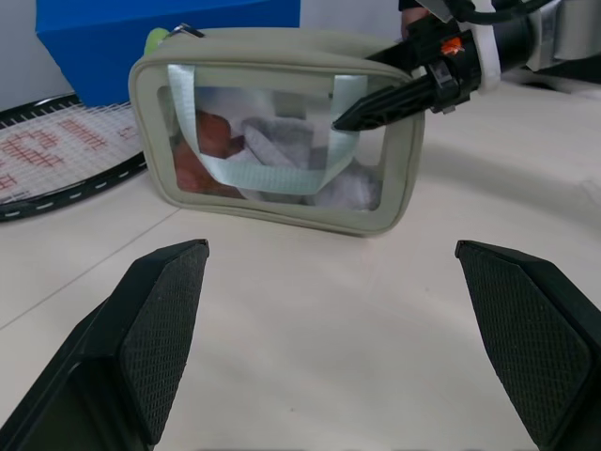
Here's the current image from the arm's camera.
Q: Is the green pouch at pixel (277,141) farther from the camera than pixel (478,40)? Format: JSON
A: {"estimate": true}
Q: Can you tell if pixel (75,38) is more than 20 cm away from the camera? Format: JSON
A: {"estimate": true}
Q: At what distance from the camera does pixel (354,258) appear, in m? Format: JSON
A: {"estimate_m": 0.328}
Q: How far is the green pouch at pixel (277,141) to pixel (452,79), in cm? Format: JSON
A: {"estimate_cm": 14.2}
